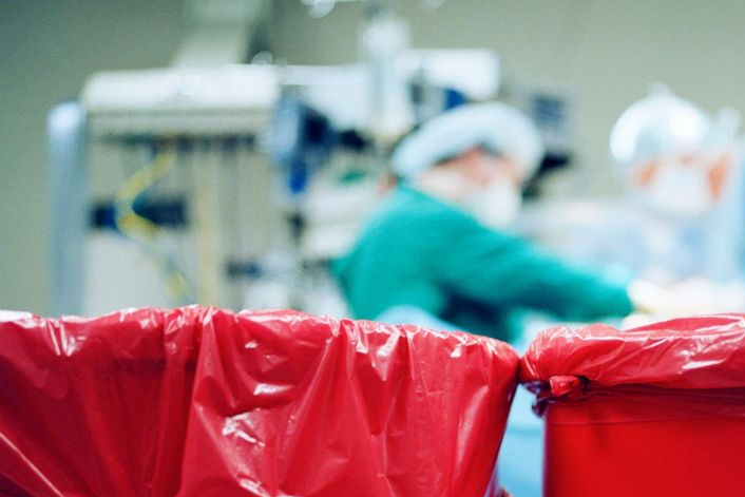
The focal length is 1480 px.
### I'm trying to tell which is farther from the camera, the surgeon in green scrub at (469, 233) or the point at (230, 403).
the surgeon in green scrub at (469, 233)

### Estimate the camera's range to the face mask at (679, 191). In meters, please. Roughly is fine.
approx. 2.99 m

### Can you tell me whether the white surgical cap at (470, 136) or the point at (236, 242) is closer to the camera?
the white surgical cap at (470, 136)

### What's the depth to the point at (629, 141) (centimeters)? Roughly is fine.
approx. 297 cm

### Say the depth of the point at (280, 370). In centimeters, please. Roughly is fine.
approx. 170 cm

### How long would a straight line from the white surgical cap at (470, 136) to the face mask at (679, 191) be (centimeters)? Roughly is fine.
approx. 46 cm

